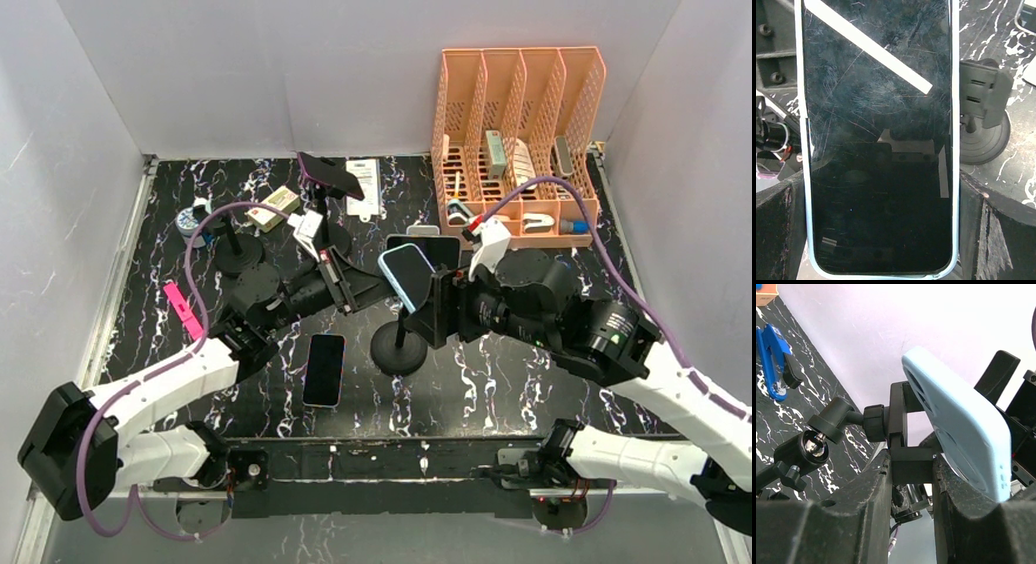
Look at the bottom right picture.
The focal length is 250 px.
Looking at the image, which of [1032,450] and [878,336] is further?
[878,336]

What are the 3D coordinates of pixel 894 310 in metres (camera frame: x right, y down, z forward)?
(-0.001, -0.281, 0.623)

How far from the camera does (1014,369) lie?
22.1cm

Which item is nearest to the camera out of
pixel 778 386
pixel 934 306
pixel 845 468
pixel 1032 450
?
pixel 1032 450

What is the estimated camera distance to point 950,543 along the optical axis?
0.07m

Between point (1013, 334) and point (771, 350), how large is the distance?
1.757 feet

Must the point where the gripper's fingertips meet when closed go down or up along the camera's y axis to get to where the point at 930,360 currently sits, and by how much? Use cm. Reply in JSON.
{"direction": "up", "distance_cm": 5.0}

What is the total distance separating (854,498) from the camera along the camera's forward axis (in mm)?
79

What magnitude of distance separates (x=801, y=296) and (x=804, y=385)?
0.26m

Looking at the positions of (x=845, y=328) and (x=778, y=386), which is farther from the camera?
(x=845, y=328)

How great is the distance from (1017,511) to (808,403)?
55.8 cm

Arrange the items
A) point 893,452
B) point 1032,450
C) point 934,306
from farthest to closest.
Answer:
point 934,306
point 1032,450
point 893,452

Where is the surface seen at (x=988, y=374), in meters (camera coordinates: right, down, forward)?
(0.086, -0.045, 0.227)

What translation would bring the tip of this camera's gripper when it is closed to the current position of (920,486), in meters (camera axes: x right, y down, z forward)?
(0.039, 0.106, 0.351)

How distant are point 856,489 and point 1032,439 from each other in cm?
19.0

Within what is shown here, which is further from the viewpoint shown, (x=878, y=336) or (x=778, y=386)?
(x=878, y=336)

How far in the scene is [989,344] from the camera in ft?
2.01

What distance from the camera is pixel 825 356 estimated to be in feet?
2.26

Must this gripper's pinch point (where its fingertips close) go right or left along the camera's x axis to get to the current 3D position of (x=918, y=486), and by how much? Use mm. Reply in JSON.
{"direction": "right", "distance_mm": 36}

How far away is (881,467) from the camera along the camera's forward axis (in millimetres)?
114

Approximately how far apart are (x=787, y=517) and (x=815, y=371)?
63.0 centimetres

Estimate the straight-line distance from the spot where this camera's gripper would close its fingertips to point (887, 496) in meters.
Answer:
0.04

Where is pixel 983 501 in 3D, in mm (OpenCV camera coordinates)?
(26, 23, 74)

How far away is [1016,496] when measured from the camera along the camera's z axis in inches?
6.55

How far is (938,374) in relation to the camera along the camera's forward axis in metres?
0.12

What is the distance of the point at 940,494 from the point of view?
88 millimetres

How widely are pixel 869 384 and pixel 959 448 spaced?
60.5 cm
